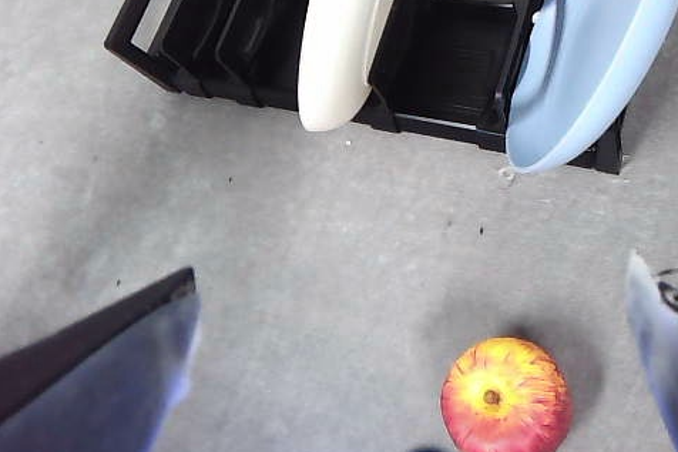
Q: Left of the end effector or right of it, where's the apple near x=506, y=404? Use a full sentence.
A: Relative to the end effector, the apple near x=506, y=404 falls on the right.
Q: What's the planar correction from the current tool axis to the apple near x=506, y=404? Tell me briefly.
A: The gripper should go 1.9in to the right and 6.8in down.
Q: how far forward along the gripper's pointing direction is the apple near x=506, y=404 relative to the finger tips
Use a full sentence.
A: The axial distance from the jaws to the apple near x=506, y=404 is 6.3in.
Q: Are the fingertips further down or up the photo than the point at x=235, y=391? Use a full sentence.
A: The fingertips are further up in the photo.
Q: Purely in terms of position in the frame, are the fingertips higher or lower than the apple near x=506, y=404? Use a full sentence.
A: The fingertips are higher in the frame.
